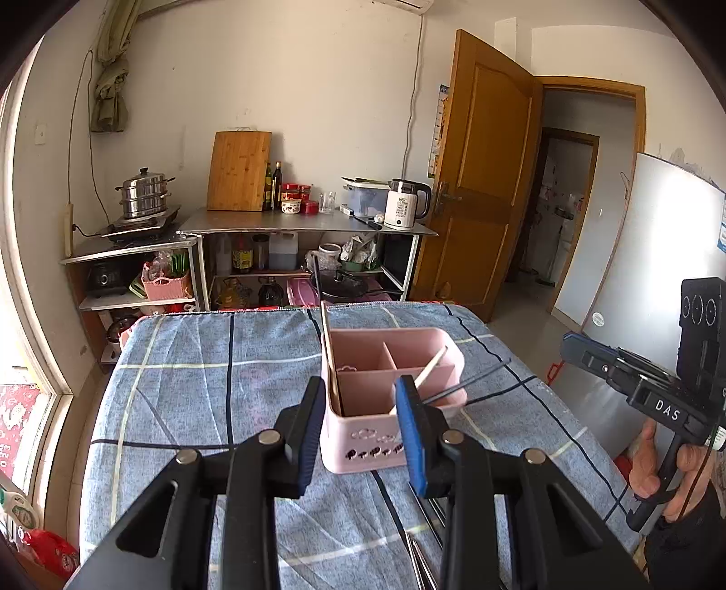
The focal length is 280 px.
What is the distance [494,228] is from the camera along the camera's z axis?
1599 mm

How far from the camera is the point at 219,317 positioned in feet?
1.652

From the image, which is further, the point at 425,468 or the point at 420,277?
the point at 420,277

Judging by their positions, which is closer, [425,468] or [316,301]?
[425,468]

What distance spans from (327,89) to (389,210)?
0.818 metres

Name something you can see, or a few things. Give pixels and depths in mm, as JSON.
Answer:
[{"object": "pink utensil caddy", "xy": [390, 436], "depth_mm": 271}, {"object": "blue plaid tablecloth", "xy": [191, 400], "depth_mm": 332}]

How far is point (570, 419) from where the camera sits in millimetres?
372

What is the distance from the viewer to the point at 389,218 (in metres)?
1.275

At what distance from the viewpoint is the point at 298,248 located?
155.1 centimetres

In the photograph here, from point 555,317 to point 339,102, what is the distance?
282.5 cm

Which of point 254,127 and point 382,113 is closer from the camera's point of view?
point 254,127

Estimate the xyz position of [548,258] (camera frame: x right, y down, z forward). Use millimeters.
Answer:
(2716, -780, 3291)

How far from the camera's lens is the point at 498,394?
1.419 feet

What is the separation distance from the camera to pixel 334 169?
1440 millimetres

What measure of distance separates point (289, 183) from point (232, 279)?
2.026ft

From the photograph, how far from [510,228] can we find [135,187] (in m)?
2.158

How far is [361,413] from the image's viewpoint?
0.296 meters

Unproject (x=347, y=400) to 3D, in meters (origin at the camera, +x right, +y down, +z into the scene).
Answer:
(-0.012, 0.093, 0.282)
